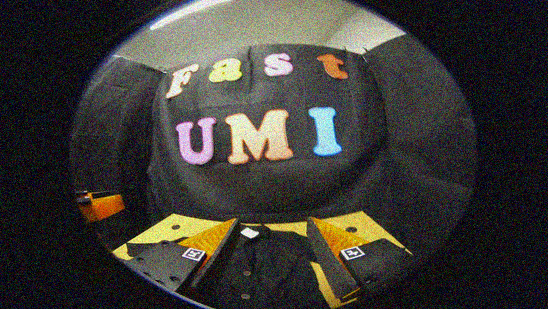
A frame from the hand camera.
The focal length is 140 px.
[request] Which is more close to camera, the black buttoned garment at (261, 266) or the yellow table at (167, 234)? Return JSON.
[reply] {"result": "black buttoned garment"}
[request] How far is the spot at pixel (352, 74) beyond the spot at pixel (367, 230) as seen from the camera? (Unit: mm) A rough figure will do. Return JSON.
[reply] {"result_mm": 205}
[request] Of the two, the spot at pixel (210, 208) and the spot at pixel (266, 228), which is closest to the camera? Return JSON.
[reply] {"result": "spot at pixel (266, 228)"}
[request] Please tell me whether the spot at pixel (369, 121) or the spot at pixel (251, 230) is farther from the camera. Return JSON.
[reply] {"result": "spot at pixel (369, 121)"}
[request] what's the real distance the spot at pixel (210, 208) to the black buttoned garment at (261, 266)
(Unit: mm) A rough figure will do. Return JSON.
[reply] {"result_mm": 593}
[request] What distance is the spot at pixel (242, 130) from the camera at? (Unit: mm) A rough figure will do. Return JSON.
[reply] {"result_mm": 730}
